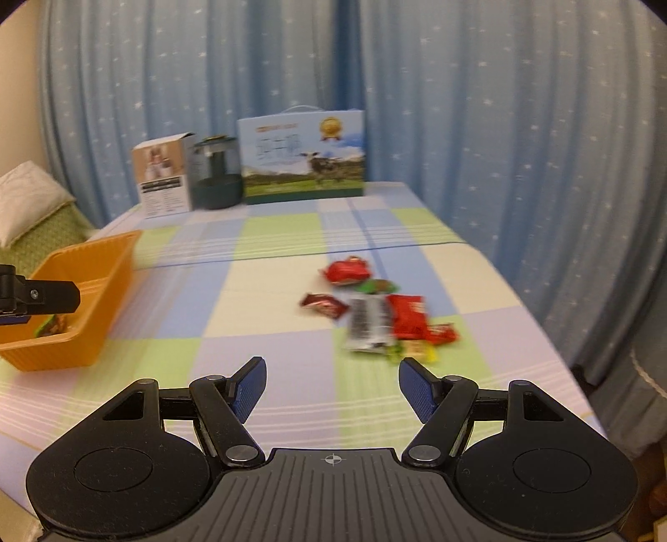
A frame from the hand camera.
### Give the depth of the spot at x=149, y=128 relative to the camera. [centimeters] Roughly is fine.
91 cm

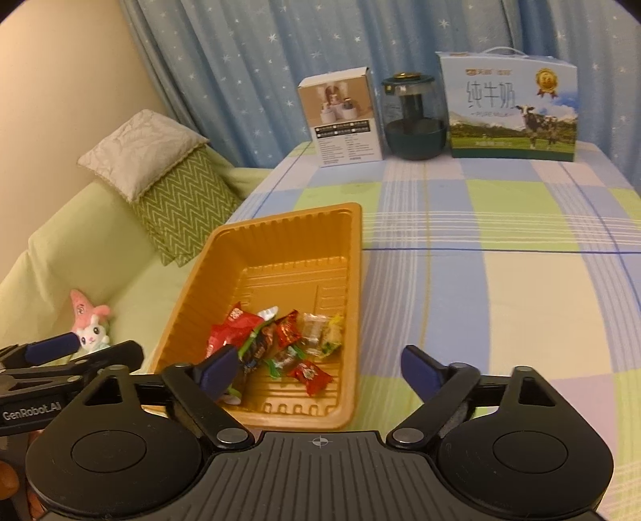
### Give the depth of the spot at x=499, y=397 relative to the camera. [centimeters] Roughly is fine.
8 cm

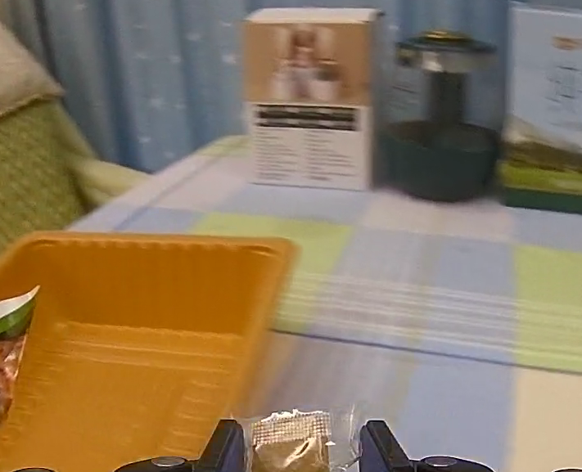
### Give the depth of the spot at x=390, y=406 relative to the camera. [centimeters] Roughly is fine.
35 cm

